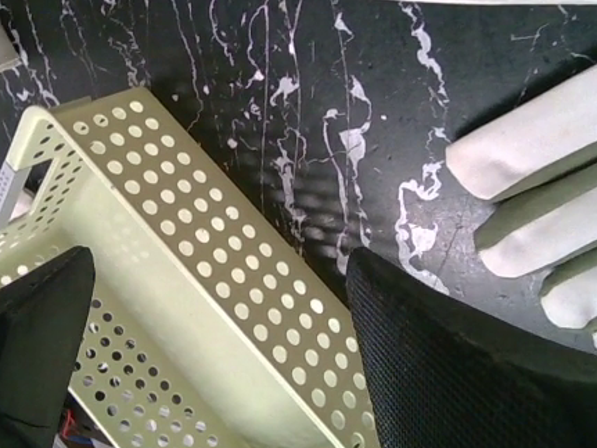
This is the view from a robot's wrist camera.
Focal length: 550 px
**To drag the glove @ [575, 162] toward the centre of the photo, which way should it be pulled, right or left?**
left

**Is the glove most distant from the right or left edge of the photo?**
left

